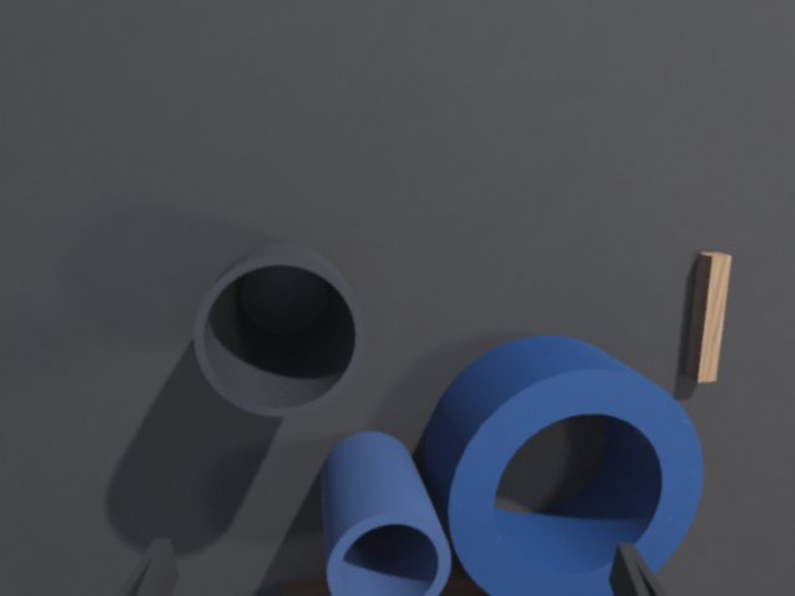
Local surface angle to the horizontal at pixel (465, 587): 90 degrees
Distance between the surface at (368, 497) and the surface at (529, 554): 9 centimeters
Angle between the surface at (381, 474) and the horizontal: 89 degrees
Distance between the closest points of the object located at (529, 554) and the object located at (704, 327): 3 centimeters
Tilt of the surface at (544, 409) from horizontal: 0 degrees
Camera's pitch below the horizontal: 74 degrees
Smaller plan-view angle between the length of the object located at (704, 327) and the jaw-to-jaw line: 89 degrees
